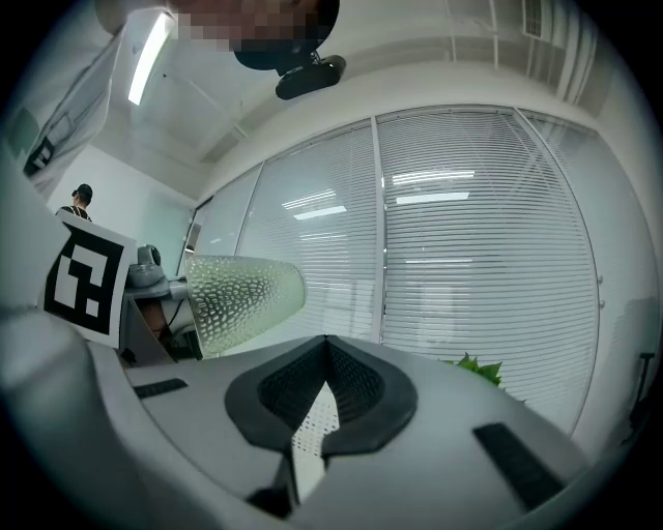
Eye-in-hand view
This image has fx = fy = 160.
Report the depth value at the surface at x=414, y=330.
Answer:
51.2 centimeters
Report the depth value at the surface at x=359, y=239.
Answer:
70.4 centimeters
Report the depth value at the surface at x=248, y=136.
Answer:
196.0 centimeters
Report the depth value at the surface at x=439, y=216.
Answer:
56.5 centimeters
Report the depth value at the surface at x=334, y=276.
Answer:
71.5 centimeters
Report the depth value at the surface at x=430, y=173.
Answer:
62.2 centimeters
